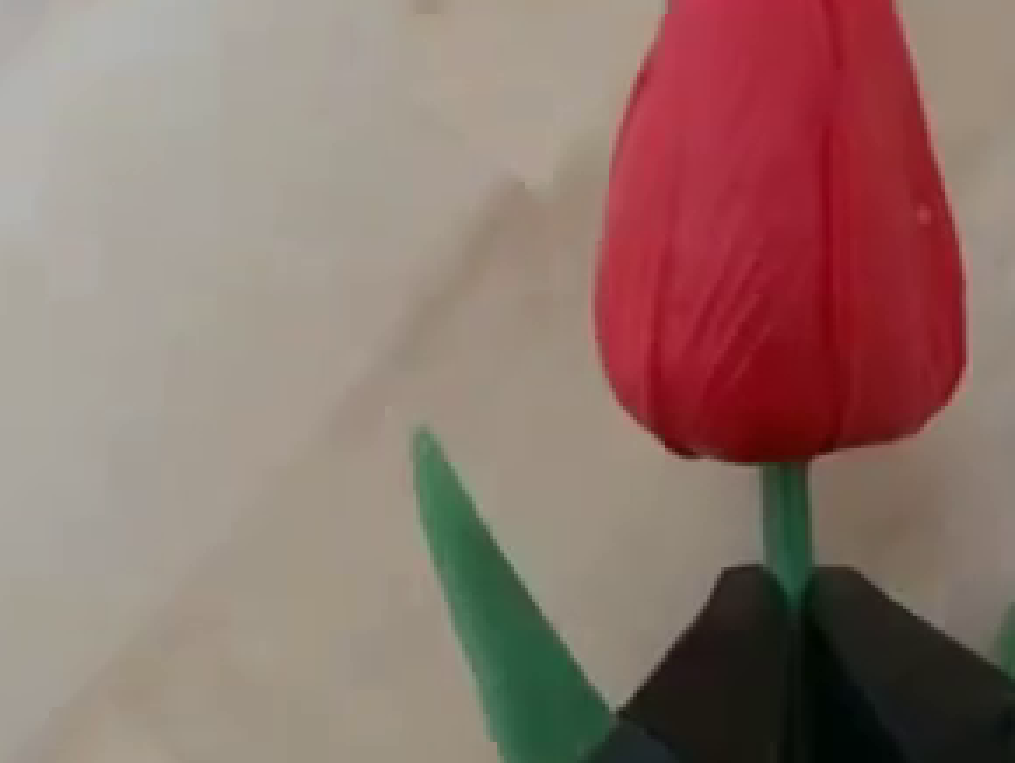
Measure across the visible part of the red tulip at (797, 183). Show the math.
Physical span ≈ 3.0 cm
Endpoints: (610, 183), (943, 183)
Apparent span = 943 - 610 = 333 px
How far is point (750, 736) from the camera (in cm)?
6.9
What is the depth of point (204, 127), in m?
0.179
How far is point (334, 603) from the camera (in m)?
0.157
